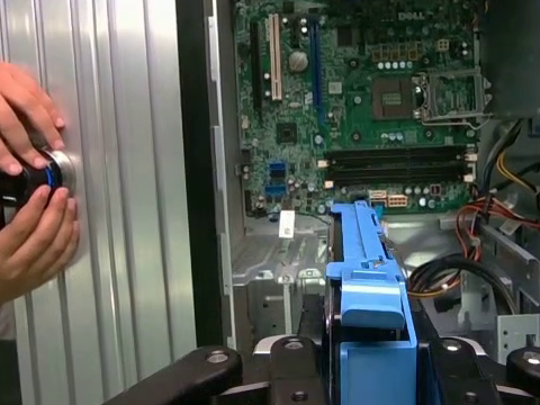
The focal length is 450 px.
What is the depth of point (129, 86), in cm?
47.9
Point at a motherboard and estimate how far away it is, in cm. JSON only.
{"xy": [361, 104], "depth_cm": 46.0}
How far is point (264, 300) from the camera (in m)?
0.34
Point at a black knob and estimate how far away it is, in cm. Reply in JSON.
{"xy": [9, 189], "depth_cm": 43.8}
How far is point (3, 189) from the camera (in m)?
0.44
